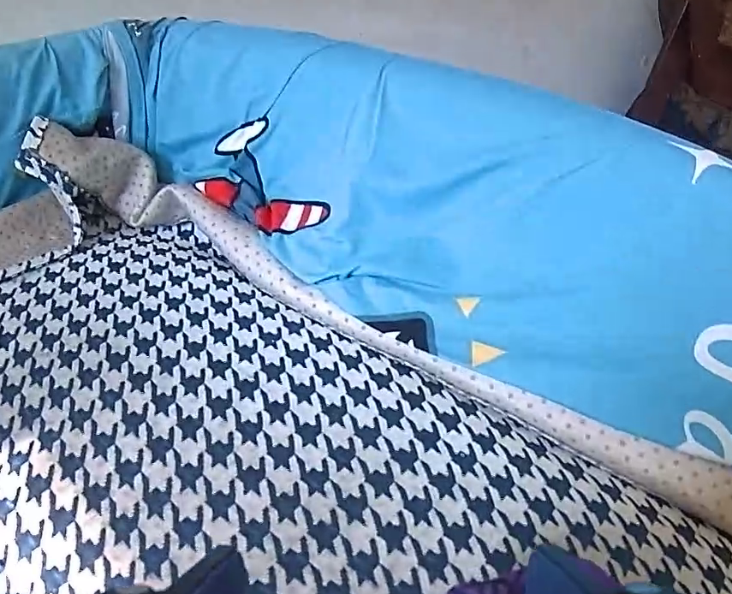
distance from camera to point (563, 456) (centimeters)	35.8
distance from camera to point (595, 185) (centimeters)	36.5
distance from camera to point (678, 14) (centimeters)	117.5
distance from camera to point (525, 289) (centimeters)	38.0
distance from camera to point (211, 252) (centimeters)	53.4
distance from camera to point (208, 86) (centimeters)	52.4
